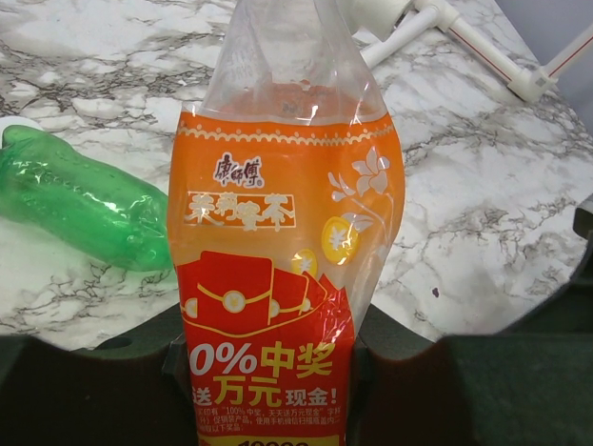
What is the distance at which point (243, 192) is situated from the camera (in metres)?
0.074

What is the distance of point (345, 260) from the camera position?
80 millimetres

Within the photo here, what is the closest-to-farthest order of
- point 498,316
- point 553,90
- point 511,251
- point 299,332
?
point 299,332 → point 498,316 → point 511,251 → point 553,90

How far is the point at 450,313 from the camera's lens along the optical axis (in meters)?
0.352

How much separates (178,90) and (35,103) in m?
0.120

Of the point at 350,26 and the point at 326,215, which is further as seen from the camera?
the point at 350,26

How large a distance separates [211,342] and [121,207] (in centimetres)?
18.8

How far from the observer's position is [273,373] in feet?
0.250

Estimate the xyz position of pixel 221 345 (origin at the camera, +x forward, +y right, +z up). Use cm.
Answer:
(7.5, -1.5, -2.5)

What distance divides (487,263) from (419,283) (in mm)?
99

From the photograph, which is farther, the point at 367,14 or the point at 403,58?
the point at 403,58

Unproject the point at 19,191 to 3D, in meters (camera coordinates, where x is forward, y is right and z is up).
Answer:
(0.222, -0.166, 0.019)

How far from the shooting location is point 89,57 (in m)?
0.347

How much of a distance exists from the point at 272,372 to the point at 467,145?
1.588 feet

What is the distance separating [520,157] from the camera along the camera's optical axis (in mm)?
511

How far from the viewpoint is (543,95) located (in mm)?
616

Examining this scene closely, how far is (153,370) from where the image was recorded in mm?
61

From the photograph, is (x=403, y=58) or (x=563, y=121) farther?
(x=563, y=121)

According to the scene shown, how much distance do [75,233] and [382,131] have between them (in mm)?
212

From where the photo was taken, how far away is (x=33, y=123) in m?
0.286

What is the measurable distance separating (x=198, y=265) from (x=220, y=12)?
45.0 cm

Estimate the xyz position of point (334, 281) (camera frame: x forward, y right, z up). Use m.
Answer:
(0.077, 0.008, -0.012)

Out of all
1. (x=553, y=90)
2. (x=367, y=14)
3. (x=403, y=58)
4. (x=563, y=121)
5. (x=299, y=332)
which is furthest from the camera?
(x=553, y=90)
